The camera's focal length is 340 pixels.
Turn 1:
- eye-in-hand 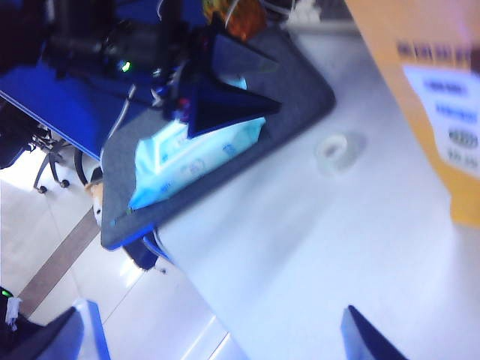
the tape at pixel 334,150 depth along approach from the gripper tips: 12.1 inches
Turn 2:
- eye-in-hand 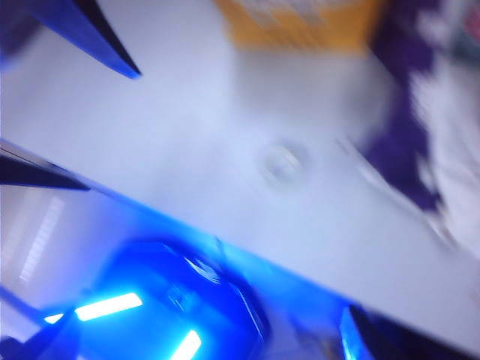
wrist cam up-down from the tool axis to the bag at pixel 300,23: 1.5 inches up
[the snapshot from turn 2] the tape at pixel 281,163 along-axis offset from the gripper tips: 10.5 inches
